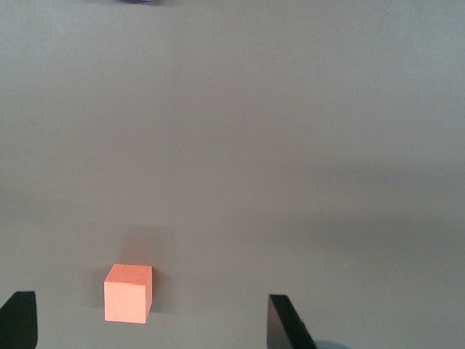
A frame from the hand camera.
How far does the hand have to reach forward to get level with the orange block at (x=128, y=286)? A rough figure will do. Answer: around 0.39 meters
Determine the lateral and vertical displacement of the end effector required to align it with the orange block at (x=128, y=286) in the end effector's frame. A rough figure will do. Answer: 0.06 meters to the left, 0.17 meters down
